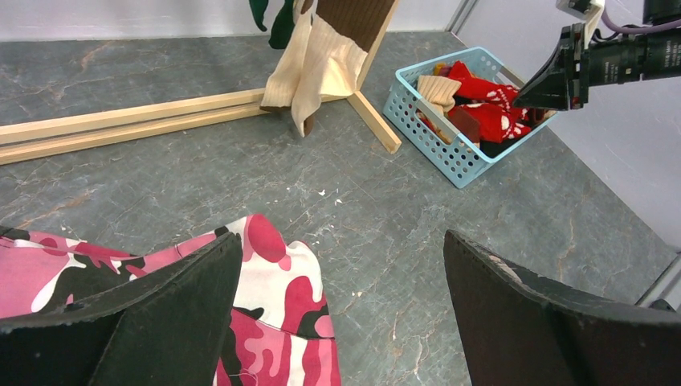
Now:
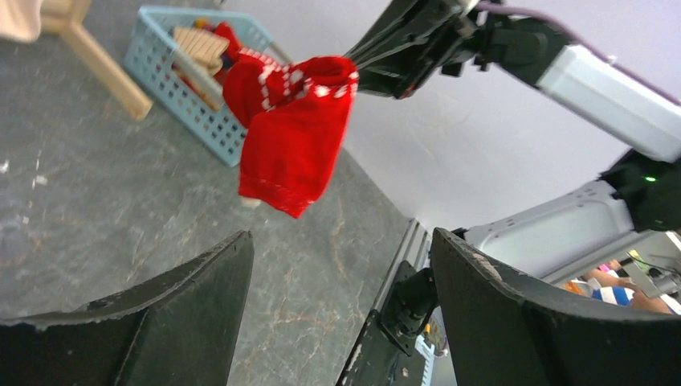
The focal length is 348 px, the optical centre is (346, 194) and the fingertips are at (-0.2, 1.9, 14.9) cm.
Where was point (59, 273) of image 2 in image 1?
[347, 262]
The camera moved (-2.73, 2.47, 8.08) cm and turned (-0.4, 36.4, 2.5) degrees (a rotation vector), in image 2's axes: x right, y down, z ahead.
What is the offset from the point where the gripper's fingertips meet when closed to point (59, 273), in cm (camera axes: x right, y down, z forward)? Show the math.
Same point in image 1: (347, 262)
Lens distortion: small, but there's too little parallax to triangulate reliably
Estimated depth ≈ 26.1 cm
Right of the camera ≈ -21.8 cm
Down from the camera ≈ 6.1 cm
From the fingertips = (right, down, depth) - fingertips = (-21.8, 6.1, 26.1) - (-0.2, 1.9, 14.9) = (-21.6, 4.2, 11.2) cm
Between the fingers? no
